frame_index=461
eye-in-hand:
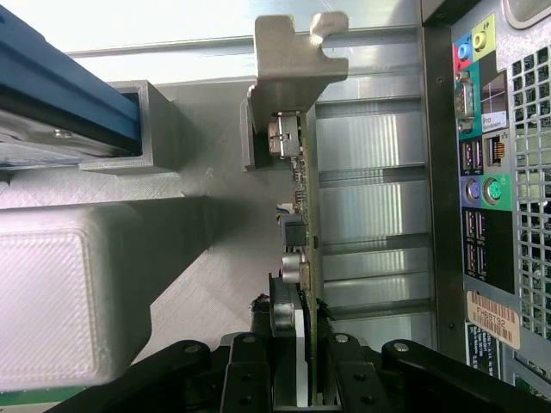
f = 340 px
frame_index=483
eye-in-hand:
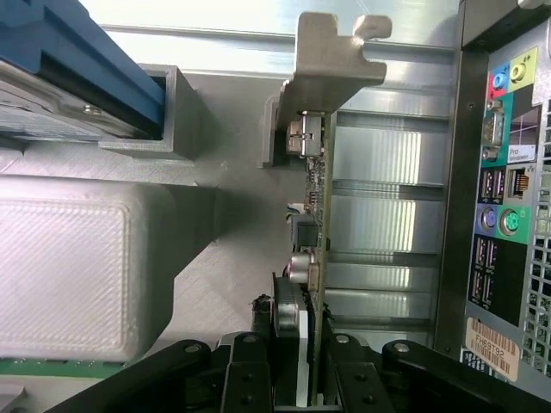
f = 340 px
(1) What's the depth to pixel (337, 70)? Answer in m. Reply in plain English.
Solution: From the viewpoint of this photo, pixel (337, 70) is 0.077 meters away.
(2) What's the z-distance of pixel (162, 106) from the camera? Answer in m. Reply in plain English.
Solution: The camera is separated from pixel (162, 106) by 0.148 meters.
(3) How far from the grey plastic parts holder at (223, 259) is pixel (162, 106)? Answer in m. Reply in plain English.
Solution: From pixel (162, 106) to the grey plastic parts holder at (223, 259) it is 0.088 meters.
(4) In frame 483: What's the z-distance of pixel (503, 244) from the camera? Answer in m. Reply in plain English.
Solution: Seen from the camera, pixel (503, 244) lies at a depth of 0.160 meters.
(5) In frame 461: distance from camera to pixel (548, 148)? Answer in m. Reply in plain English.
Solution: Pixel (548, 148) lies at roughly 0.125 meters from the camera.
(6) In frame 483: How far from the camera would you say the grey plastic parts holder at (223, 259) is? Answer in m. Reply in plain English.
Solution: The range from the camera to the grey plastic parts holder at (223, 259) is 0.193 meters.
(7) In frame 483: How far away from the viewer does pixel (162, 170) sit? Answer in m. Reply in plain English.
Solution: In camera coordinates, pixel (162, 170) has a depth of 0.188 meters.
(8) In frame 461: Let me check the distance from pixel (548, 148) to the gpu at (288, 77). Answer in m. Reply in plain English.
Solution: A string stretched from pixel (548, 148) to the gpu at (288, 77) would measure 0.105 meters.
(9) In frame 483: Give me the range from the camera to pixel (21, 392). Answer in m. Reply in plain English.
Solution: Measured from the camera, pixel (21, 392) is 0.190 meters away.
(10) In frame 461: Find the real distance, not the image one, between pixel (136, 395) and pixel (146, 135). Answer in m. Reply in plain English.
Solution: Between pixel (136, 395) and pixel (146, 135), the distance is 0.109 meters.
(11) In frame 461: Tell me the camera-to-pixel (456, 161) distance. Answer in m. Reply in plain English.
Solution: The range from the camera to pixel (456, 161) is 0.182 meters.
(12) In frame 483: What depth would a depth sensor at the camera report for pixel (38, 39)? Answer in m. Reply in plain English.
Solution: Pixel (38, 39) lies at roughly 0.070 meters from the camera.
